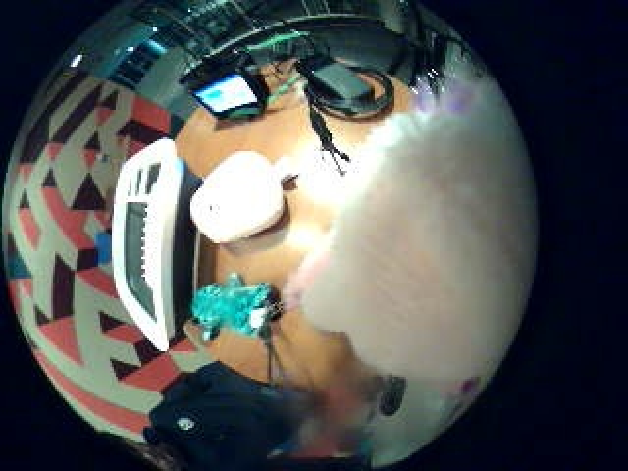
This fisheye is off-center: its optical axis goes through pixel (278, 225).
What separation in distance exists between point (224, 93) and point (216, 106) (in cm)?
5.1

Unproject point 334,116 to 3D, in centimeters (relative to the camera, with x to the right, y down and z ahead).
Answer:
(10.5, -20.5, 23.7)

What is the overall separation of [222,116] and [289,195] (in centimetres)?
27.5

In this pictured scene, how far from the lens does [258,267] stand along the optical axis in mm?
257

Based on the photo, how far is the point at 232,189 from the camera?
7.37 inches

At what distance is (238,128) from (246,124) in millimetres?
21

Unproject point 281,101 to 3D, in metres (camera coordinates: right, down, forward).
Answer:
(0.006, -0.273, 0.274)

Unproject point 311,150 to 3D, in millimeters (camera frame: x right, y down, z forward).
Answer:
(56, -131, 245)

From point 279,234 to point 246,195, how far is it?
0.093 m

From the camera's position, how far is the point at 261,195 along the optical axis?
19.0 centimetres

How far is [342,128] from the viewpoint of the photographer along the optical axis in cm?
23.0

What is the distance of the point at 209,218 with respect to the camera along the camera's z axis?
200 mm

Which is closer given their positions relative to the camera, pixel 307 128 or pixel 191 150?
pixel 307 128

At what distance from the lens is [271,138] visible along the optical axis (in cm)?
27.2

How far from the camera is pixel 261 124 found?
283 mm

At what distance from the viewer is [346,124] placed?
228mm

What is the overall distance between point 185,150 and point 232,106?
0.615ft

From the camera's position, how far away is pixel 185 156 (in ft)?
1.169

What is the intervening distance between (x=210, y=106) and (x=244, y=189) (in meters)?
0.273

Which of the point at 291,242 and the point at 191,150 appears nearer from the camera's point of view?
the point at 291,242
